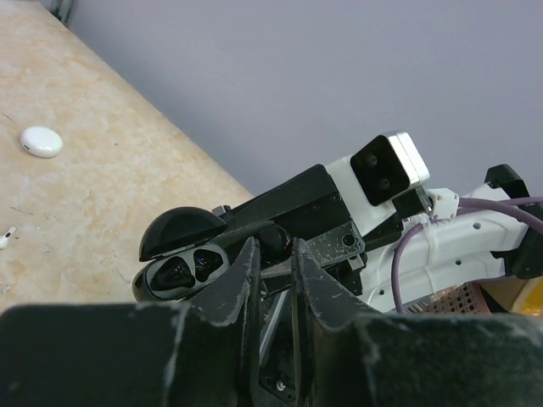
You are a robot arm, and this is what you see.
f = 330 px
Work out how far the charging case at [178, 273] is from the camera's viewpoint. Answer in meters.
Roughly 0.154m

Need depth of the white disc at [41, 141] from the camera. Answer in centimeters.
Roughly 45.3cm

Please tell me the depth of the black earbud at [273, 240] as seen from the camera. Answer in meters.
Roughly 0.138m

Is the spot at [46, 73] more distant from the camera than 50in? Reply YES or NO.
NO

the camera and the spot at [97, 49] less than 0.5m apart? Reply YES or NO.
NO

